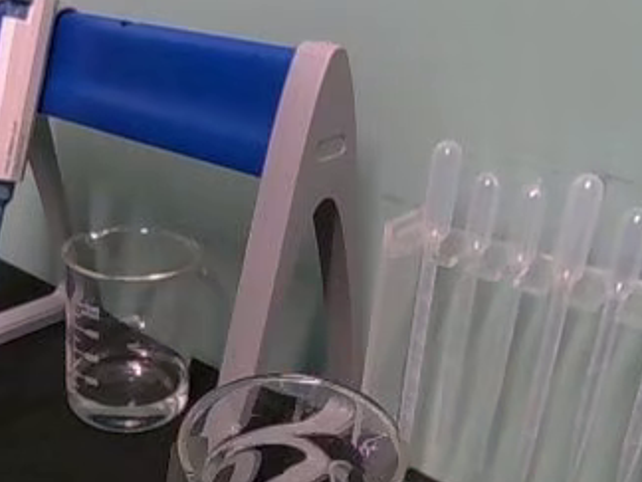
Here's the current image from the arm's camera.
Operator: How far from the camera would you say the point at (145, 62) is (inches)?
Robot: 17.5 in
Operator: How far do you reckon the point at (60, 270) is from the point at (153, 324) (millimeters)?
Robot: 252 mm
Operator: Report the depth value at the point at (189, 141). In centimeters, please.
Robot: 42.6 cm
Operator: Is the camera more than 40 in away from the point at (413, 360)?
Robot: no
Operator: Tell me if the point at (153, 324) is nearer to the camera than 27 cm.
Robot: no
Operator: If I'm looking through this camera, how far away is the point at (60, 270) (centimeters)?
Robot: 70.7 cm
